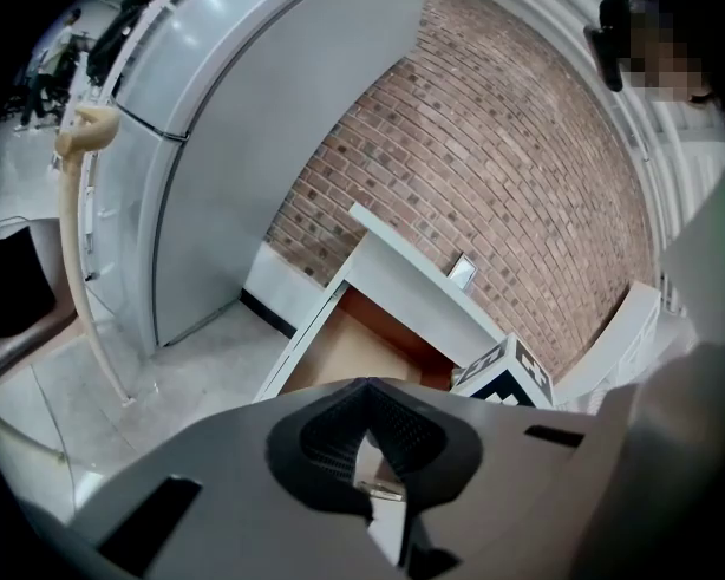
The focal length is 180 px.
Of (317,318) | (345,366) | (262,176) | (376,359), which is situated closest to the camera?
(317,318)

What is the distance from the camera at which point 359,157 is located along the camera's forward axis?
0.631m

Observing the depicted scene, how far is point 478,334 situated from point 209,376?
848 millimetres

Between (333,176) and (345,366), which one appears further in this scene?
(333,176)

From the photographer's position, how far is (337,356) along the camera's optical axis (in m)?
0.337

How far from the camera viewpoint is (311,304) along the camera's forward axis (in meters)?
0.853

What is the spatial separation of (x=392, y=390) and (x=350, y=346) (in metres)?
0.284

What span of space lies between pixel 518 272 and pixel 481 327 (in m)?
0.758

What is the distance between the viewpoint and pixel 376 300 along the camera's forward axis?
253 millimetres

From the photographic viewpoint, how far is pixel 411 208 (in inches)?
26.83

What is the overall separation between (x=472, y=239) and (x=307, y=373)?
2.595 ft

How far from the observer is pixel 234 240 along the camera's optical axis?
0.541 m

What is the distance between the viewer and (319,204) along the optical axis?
28.01 inches

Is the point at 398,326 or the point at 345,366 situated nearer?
the point at 345,366

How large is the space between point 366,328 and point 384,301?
172 millimetres

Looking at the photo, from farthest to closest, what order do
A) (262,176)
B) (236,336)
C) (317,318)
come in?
1. (236,336)
2. (262,176)
3. (317,318)

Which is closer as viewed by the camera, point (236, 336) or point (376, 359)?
point (376, 359)

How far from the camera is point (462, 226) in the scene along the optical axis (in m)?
0.678

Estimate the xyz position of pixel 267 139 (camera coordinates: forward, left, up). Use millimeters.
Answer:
(358, 249, 396)

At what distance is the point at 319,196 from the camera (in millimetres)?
700

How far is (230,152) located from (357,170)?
484 millimetres

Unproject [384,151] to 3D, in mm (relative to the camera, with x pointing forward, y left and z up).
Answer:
(614, -87, 555)

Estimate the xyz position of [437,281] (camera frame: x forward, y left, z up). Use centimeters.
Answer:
(17.1, -7.5, 0.8)
